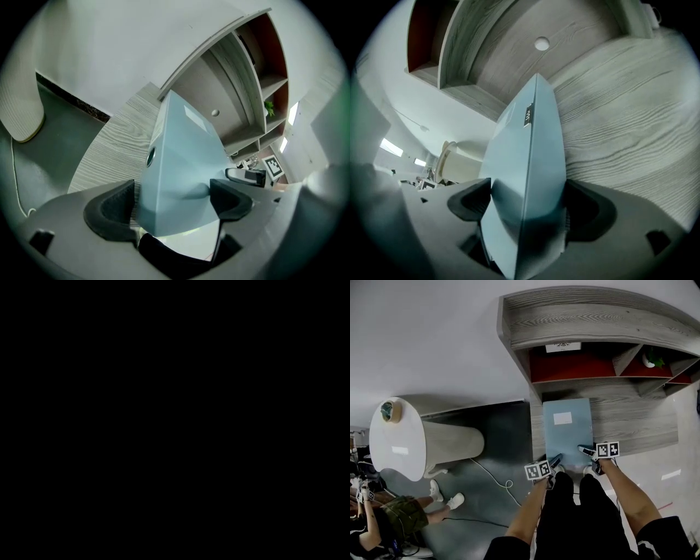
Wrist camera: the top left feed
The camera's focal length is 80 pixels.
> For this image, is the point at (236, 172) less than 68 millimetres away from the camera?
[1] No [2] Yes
1
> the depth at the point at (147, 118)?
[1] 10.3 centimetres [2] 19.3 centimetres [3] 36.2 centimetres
2
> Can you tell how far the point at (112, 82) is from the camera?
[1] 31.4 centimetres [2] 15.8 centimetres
1
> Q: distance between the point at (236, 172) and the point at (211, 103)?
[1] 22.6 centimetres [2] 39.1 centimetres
2
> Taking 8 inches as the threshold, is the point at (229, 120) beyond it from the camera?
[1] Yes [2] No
1
